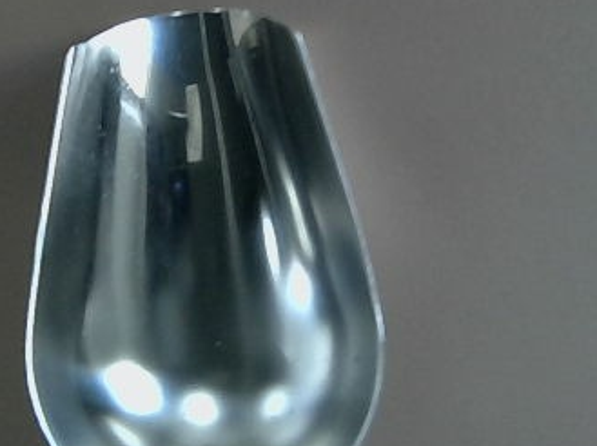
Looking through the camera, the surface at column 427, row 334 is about 28.2cm away.
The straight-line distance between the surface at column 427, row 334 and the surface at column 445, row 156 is 5.8cm.
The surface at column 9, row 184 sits 28.1cm from the camera.
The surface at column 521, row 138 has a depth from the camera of 27.3cm.
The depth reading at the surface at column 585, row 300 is 27.9cm.
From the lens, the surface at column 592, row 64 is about 27.0cm away.
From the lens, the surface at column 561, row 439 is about 28.4cm away.
